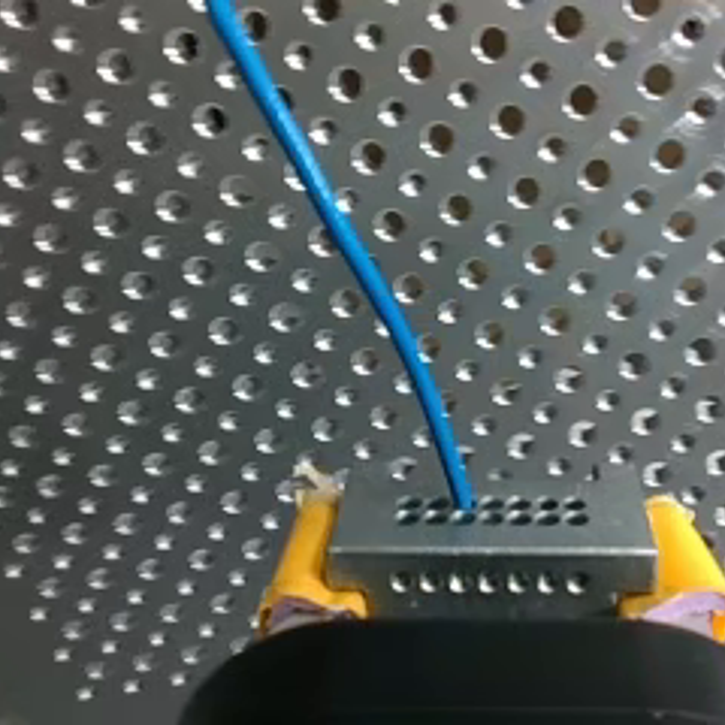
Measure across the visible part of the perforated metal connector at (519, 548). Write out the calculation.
True size ≈ 4.0 cm
Edges: (330, 548), (654, 548)
Apparent size = 654 - 330 = 324 px
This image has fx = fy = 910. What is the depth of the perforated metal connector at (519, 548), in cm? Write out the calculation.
Depth = focal length * true size / apparent size = 910 * 4.0 / 324 = 11.2 cm
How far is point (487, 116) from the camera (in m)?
0.248
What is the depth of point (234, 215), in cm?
26.5
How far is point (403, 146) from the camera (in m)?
0.253
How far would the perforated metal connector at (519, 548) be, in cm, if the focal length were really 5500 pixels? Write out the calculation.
Depth = focal length * true size / apparent size = 5500 * 4.0 / 324 = 67.9 cm
